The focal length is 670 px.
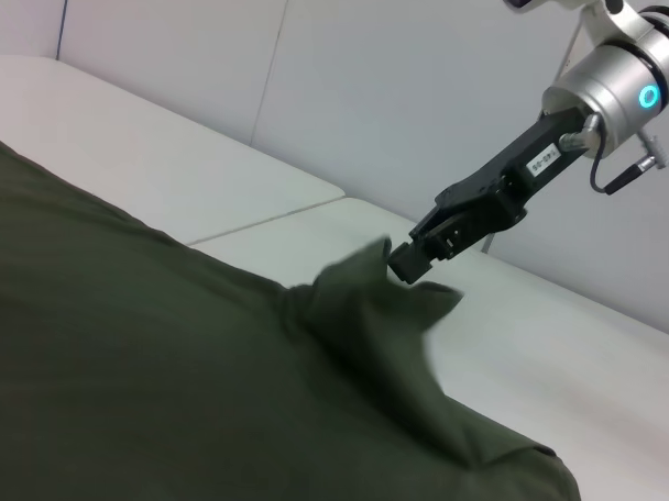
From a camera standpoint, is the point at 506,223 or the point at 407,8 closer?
the point at 506,223

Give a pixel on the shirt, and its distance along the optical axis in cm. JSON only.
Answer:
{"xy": [151, 369], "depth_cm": 41.0}

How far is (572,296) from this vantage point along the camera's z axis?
80.5cm

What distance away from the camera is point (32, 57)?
1026mm

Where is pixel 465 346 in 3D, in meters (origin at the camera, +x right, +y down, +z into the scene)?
(0.115, 0.084, 0.586)

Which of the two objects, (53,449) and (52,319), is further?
(52,319)

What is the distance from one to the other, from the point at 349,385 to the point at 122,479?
171 mm

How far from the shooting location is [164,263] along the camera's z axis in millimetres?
544

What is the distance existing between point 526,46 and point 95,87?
1.991 feet

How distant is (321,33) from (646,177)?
434mm

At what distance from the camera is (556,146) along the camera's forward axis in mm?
475

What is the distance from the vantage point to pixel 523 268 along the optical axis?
0.840 meters

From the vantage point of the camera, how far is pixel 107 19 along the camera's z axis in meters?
1.012

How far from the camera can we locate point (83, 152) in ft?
2.384

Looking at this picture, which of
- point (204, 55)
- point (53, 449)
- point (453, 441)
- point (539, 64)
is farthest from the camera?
point (204, 55)

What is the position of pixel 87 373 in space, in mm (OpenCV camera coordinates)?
(-143, 71, 390)

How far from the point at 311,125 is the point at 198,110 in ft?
0.607

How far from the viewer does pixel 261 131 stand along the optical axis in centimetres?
95.2
